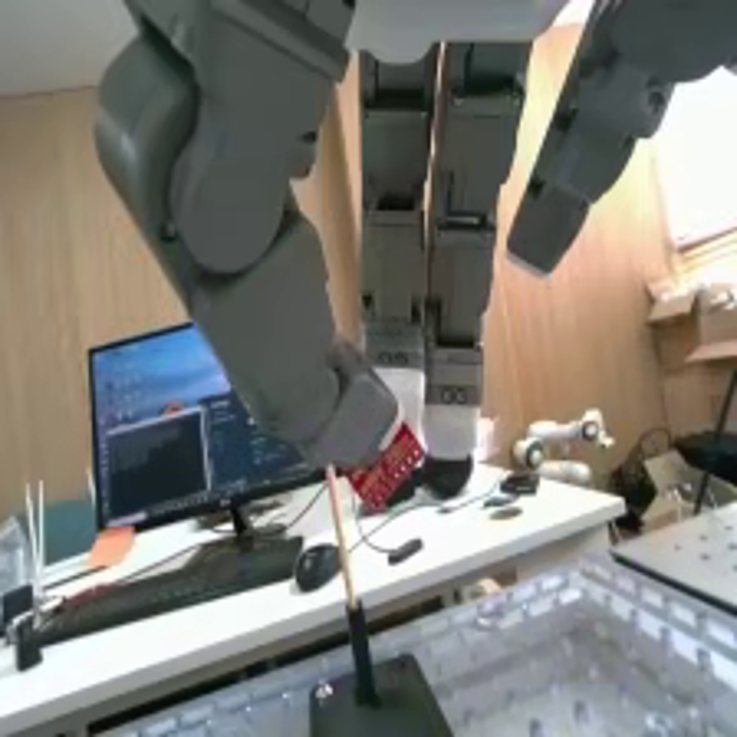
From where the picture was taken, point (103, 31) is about 2376 millimetres away.
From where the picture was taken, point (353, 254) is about 2752 millimetres away.
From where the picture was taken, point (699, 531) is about 373 millimetres away.
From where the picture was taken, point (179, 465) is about 963 millimetres away.
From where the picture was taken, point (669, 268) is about 2929 millimetres away.
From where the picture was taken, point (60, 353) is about 2470 millimetres away.
